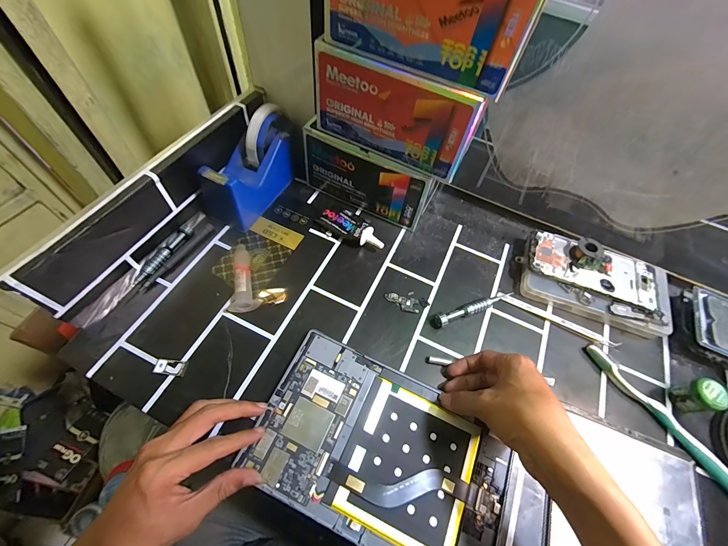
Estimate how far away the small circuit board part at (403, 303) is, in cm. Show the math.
Edge pixels: (384, 298), (420, 304)
Physical span parallel to the image plane ≈ 4.4 cm
Span in pixels = √((420 − 384)² + (304 − 298)²) = 36 px
Focal length ≈ 310 px
Distance from the camera = focal length × physical span / span in pixels = 310 × 4.4 / 36 = 37.9 cm
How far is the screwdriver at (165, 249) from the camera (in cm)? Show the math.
Edge pixels: (200, 211), (137, 285)
Physical span parallel to the image plane ≈ 11.8 cm
Span in pixels = √((200 − 137)² + (285 − 211)²) = 97 px
Distance from the camera = focal length × physical span / span in pixels = 310 × 11.8 / 97 = 37.7 cm
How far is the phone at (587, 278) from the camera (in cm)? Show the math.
Edge pixels: (524, 253), (664, 311)
Physical span parallel to the image plane ≈ 19.3 cm
Span in pixels = √((664 − 524)² + (311 − 253)²) = 152 px
Distance from the camera = focal length × physical span / span in pixels = 310 × 19.3 / 152 = 39.4 cm
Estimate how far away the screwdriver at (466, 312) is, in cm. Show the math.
Edge pixels: (429, 323), (512, 294)
Physical span parallel to the image plane ≈ 10.7 cm
Span in pixels = √((512 − 429)² + (323 − 294)²) = 88 px
Distance from the camera = focal length × physical span / span in pixels = 310 × 10.7 / 88 = 37.7 cm
